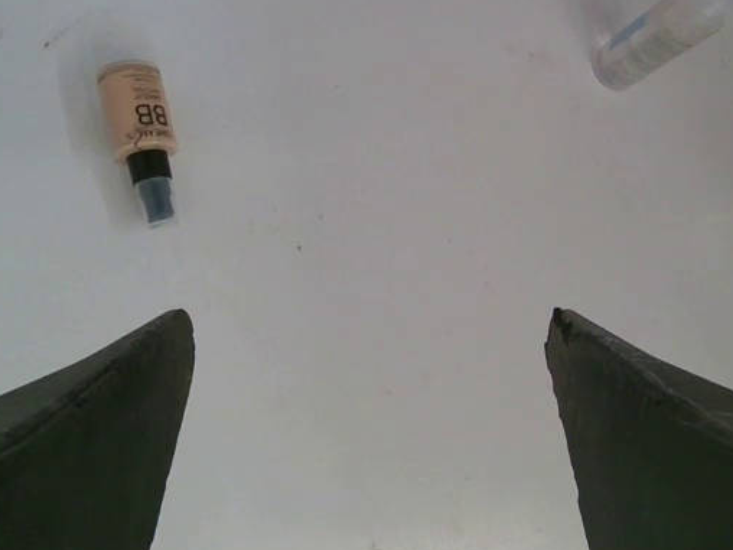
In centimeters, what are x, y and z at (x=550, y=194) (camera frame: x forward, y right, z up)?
(46.4, 13.9, 6.1)

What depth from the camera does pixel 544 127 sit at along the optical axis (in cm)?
47.2

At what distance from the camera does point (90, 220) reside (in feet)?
1.203

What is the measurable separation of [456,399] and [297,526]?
12.8 cm

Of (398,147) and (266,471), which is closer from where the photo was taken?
(266,471)

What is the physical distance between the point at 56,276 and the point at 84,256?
0.061 feet

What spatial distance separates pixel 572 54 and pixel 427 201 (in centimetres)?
18.7

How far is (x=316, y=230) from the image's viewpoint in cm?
40.6

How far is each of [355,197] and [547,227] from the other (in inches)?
5.85

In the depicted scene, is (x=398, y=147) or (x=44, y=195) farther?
(x=398, y=147)

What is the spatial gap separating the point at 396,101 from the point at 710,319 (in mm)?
304

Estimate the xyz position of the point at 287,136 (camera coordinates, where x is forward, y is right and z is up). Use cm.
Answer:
(41.0, -5.2, 9.2)

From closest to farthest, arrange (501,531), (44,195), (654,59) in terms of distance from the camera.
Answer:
(44,195), (501,531), (654,59)

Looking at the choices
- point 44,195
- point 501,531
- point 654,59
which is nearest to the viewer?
point 44,195

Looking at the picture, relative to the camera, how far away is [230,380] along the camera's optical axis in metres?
0.377

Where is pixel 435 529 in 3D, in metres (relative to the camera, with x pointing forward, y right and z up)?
(0.400, 0.044, -0.161)

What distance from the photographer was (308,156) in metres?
0.412

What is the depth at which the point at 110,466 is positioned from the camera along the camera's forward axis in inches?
4.10

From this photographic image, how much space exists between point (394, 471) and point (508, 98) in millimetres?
282

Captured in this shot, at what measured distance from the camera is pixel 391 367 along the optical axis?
1.337ft

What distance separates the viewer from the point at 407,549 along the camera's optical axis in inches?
15.46

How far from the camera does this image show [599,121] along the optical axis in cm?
48.8

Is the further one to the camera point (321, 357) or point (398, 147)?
point (398, 147)
